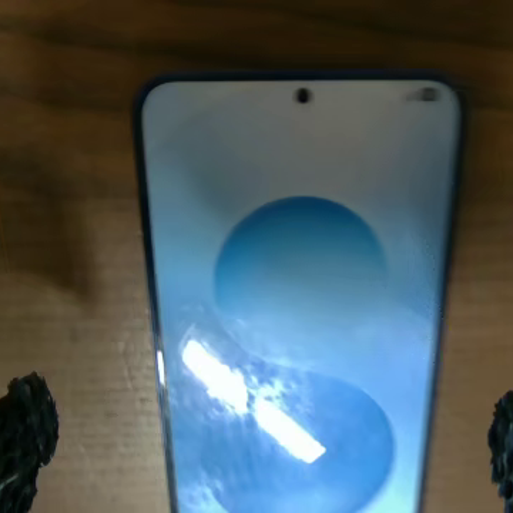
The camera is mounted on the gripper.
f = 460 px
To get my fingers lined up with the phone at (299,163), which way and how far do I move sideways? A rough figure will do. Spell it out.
seven millimetres right
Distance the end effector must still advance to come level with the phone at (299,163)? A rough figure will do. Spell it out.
thirty-eight millimetres
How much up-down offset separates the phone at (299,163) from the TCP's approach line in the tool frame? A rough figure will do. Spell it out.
forty-four millimetres up
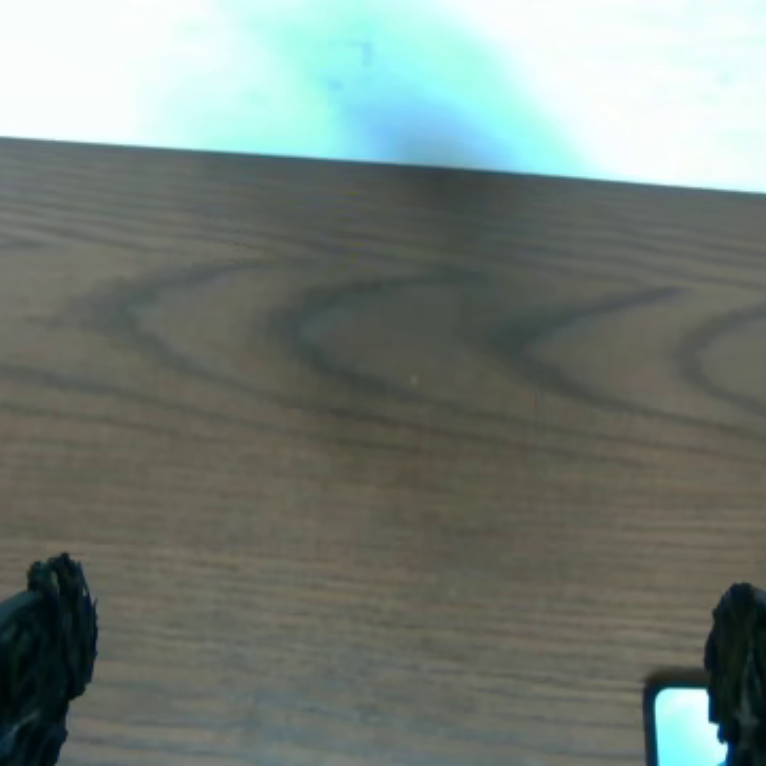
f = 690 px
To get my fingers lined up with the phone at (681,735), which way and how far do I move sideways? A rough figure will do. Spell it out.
one hundred sixteen millimetres right
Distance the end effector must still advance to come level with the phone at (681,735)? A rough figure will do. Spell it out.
one hundred eighteen millimetres
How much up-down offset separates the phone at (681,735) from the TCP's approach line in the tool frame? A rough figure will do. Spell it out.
one hundred eighty-one millimetres down
